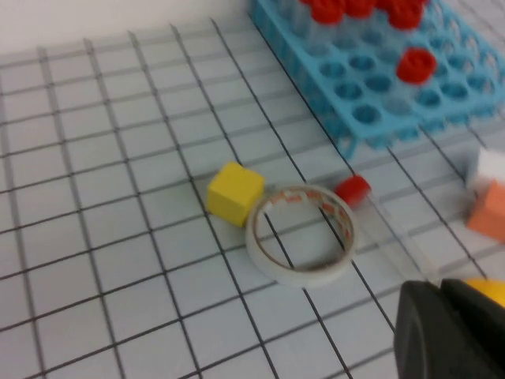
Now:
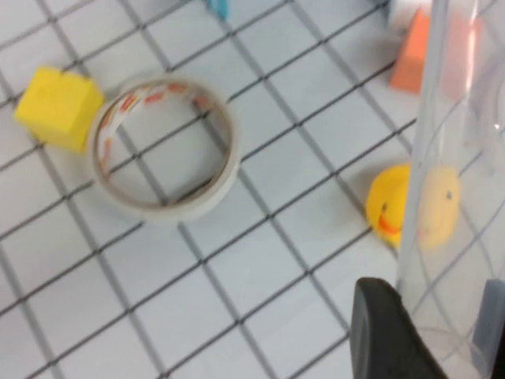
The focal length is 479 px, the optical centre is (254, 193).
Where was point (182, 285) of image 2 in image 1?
[302, 334]
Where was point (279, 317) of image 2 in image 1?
[377, 376]
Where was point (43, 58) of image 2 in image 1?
[218, 158]
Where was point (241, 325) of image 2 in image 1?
[347, 373]
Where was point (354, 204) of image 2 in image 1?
hidden
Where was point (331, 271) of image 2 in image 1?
hidden
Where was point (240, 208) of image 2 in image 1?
[350, 288]
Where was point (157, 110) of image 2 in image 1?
[294, 207]
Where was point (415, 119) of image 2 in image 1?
[486, 255]
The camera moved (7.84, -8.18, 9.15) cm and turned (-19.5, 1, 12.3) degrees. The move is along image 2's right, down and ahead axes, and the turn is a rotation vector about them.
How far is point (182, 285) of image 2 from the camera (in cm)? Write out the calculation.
In image 1: (302, 334)
Lens distortion: small
Without the rotation = (302, 334) rotated by (19.5, -1, -12.3) degrees = (303, 156)
Disparity in y = 156 − 285 = -129 px
Pixels from centre = 156 − 193 = -37 px
Depth = (focal length × move down − pixels from centre × move ahead) / disparity = (479 × (-8.18) − (-37) × 9.15) / (-129) = (-3918.22 − (-338.55)) / (-129) = -3579.67 / (-129) = 27.7 cm
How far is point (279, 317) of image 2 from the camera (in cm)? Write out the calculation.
In image 1: (377, 376)
Lens distortion: small
Without the rotation = (377, 376) rotated by (19.5, -1, -12.3) degrees = (378, 179)
Disparity in y = 179 − 317 = -138 px
Pixels from centre = 179 − 193 = -14 px
Depth = (focal length × move down − pixels from centre × move ahead) / disparity = (479 × (-8.18) − (-14) × 9.15) / (-138) = (-3918.22 − (-128.1)) / (-138) = -3790.12 / (-138) = 27.5 cm
